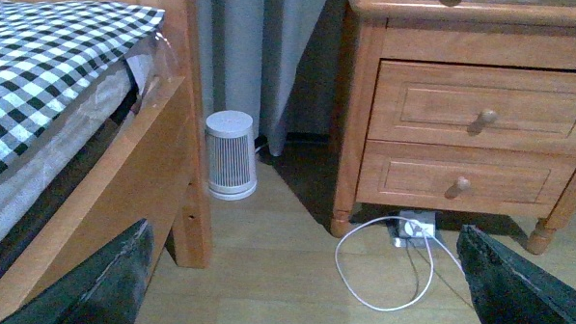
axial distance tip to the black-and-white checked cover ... 204 millimetres
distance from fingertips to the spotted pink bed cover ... can't see any spotted pink bed cover
